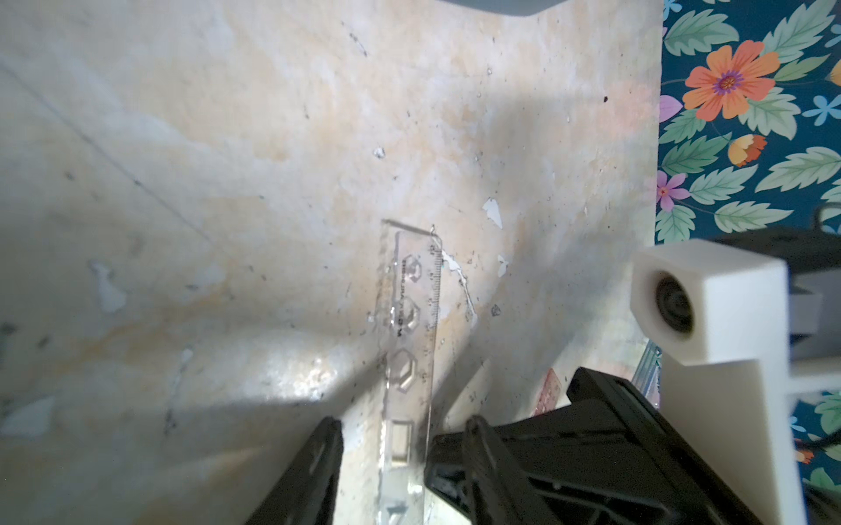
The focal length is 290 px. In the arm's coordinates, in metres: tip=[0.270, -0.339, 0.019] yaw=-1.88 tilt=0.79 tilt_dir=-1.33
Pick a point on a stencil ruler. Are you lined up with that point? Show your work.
Stencil ruler: pixel (410, 290)
Going straight down, the gripper lands at: (390, 418)
Gap right in the picture ≈ 0.009 m
Gap up in the picture ≈ 0.041 m
Picture right, in the arm's axes = (cos(yaw), sin(yaw)) = (cos(-1.88), sin(-1.88)) = (-0.304, -0.953)
Picture up, in the arm's axes = (-sin(yaw), cos(yaw)) = (0.953, -0.304)
Move = gap right × picture right + gap up × picture up = 0.009 × (-0.304, -0.953) + 0.041 × (0.953, -0.304) = (0.036, -0.021) m
Goal = tip + move = (0.270, -0.339) + (0.036, -0.021) = (0.306, -0.360) m
Length of the move = √(0.036² + (-0.021)²) = 0.042 m
Lined up (within 0.02 m)? 0.042 ≥ 0.02, so no
